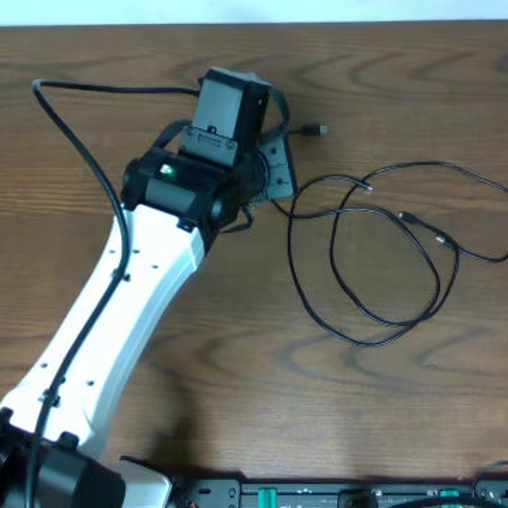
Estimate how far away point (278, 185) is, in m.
0.667
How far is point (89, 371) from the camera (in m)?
0.427
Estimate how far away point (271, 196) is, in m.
0.672
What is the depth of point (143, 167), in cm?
50.3
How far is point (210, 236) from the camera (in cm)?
52.5
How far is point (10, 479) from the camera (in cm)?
44.6
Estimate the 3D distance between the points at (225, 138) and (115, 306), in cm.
17.5
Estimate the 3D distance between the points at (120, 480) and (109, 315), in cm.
12.3
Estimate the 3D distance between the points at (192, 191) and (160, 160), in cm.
4.0
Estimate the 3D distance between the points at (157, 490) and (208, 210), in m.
0.325
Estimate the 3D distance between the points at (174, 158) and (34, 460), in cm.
24.5
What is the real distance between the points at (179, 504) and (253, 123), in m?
0.423
